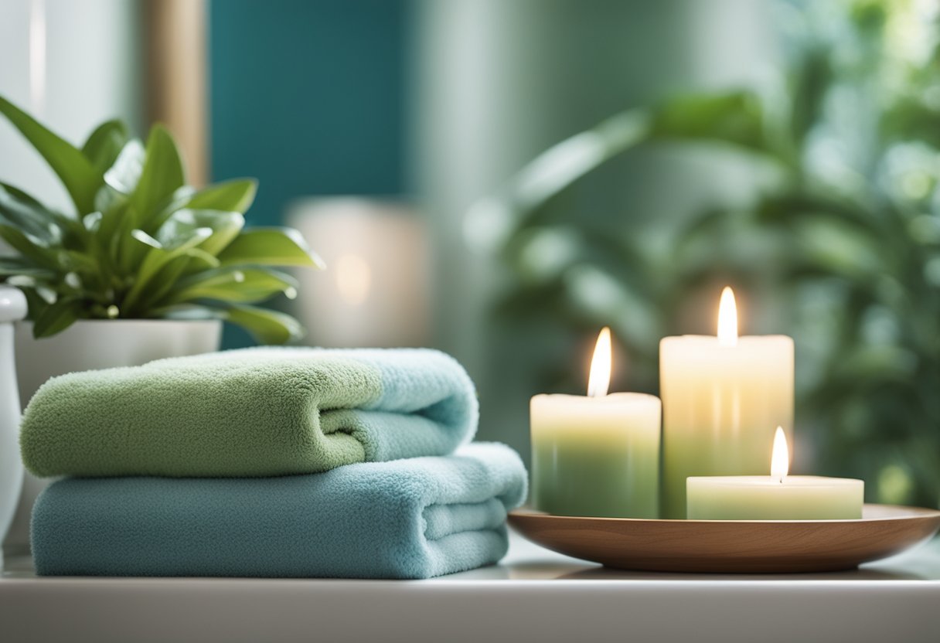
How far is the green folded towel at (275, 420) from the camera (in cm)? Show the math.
Edge pixels: (22, 411), (477, 411)
True span ≈ 23.7 cm
Apparent span = 477 - 22 = 455 px
Focal length ≈ 2440 px
Distance from the camera = focal length × true span / apparent span = 2440 × 23.7 / 455 = 127.1 cm
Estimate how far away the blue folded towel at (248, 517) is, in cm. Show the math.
Edge pixels: (30, 542), (525, 499)
True span ≈ 25.7 cm
Apparent span = √((525 - 30)² + (542 - 499)²) = 497 px
Distance from the camera = focal length × true span / apparent span = 2440 × 25.7 / 497 = 126.2 cm
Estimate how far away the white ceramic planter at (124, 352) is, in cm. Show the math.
Edge pixels: (26, 322), (26, 551)
True span ≈ 13.3 cm
Apparent span = 551 - 322 = 229 px
Distance from the camera = focal length × true span / apparent span = 2440 × 13.3 / 229 = 141.7 cm
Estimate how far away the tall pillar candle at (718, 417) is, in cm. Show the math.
Edge pixels: (729, 287), (666, 518)
True span ≈ 13.3 cm
Apparent span = √((729 - 666)² + (518 - 287)²) = 239 px
Distance from the camera = focal length × true span / apparent span = 2440 × 13.3 / 239 = 135.8 cm
